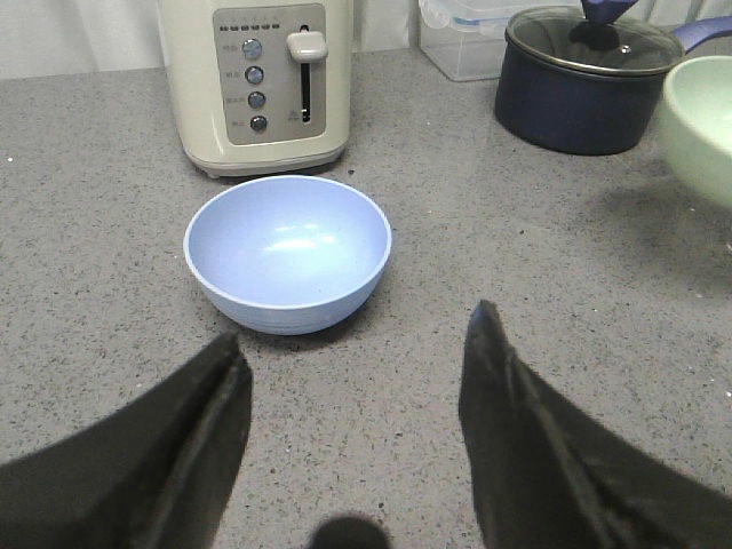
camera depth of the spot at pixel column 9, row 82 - 61.6 centimeters.
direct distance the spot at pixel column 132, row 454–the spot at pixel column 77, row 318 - 35.1 centimeters.
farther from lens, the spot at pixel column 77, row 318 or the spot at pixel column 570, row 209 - The spot at pixel column 570, row 209.
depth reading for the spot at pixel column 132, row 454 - 6.6 centimeters.
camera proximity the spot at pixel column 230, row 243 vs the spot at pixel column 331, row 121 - The spot at pixel column 230, row 243.
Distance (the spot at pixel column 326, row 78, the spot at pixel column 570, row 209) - 23.6 centimeters.
